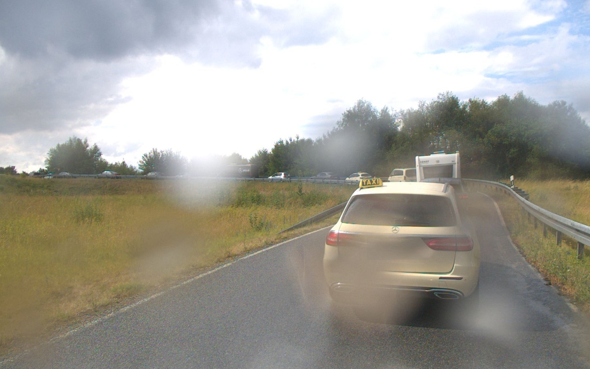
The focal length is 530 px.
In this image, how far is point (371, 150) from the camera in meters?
73.6

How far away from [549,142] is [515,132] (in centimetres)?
469

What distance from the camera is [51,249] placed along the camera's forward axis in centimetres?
1374

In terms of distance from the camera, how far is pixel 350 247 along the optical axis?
5.78m

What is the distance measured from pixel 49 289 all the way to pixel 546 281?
7473 mm

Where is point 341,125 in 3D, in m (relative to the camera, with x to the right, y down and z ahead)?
(6.81, -8.27, 77.27)

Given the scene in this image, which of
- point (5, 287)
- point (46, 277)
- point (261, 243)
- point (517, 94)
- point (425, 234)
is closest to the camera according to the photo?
point (425, 234)

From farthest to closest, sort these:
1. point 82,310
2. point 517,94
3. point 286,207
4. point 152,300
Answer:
1. point 517,94
2. point 286,207
3. point 152,300
4. point 82,310

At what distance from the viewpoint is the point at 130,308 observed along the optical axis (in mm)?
6516

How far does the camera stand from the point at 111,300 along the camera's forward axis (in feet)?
22.4

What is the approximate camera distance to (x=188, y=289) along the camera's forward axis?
7705 millimetres

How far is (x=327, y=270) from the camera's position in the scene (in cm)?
575

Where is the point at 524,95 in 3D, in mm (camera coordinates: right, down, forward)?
(32976, -12165, 75237)

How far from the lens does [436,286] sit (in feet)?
17.9

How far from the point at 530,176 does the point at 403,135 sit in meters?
19.3

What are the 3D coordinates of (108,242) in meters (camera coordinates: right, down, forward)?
(-4.60, 1.35, 13.16)

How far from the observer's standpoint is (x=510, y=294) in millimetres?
6959

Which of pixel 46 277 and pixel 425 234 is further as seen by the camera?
pixel 46 277

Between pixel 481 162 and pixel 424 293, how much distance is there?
62.2 metres

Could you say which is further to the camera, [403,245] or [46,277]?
[46,277]

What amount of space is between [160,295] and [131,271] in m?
2.72

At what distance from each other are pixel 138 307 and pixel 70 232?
9172mm
